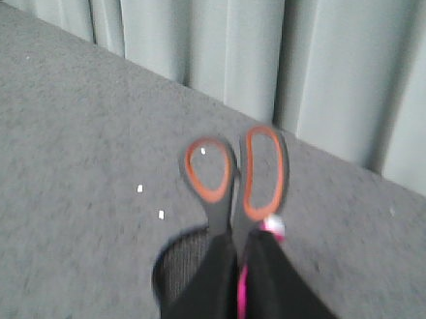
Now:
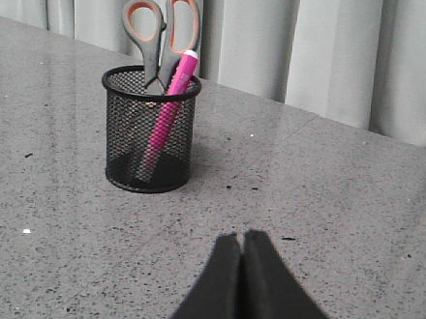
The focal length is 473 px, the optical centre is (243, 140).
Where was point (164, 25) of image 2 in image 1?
[237, 172]
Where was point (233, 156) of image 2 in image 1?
hidden
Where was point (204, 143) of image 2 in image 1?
hidden
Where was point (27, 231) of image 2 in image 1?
out of view
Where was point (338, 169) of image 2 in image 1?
out of view
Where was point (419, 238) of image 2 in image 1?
out of view
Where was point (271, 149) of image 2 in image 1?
[374, 290]
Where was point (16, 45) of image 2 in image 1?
[58, 81]
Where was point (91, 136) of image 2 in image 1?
[143, 276]
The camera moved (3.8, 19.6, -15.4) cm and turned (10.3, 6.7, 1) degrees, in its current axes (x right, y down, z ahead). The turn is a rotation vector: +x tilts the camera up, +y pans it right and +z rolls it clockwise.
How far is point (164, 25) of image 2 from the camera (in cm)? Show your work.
Match in image 1: (237, 172)
Lens distortion: small
With the camera's turn undone = (237, 172) rotated by (-10.3, -6.7, -1) degrees = (182, 261)
Shift in y = 261 − 25 = 236 px
Pixels from centre = 261 − 140 = 121 px
Depth = (focal length × move down − pixels from centre × move ahead) ÷ shift = (473 × 19.6 − 121 × (-15.4)) ÷ 236 = (9270.8 − (-1863.4)) ÷ 236 = 11134.2 ÷ 236 = 47.2 cm
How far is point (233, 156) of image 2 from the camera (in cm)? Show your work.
Match in image 1: hidden, so can't triangulate
Depth ≈ 52.9 cm
